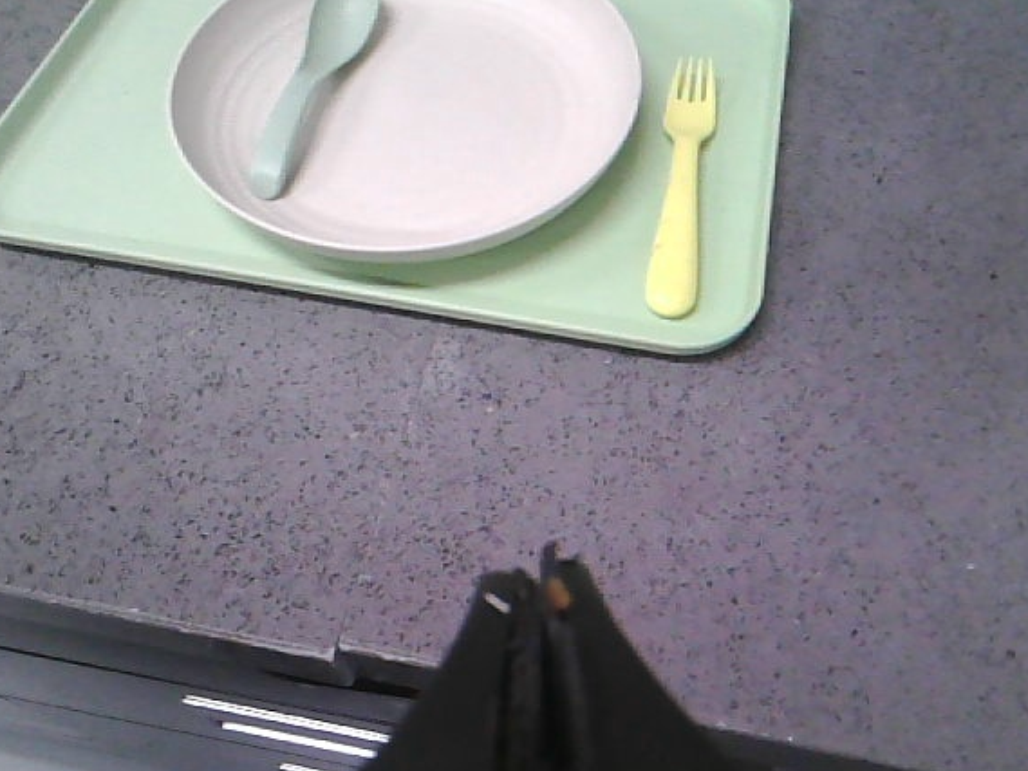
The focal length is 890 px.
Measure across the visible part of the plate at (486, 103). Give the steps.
Actual size ≈ 21.3 cm
Edges: (170, 121), (633, 121)
Size in the image = 633 - 170 = 463 px
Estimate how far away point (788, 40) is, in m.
0.48
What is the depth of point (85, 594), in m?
0.33
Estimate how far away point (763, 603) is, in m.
0.32
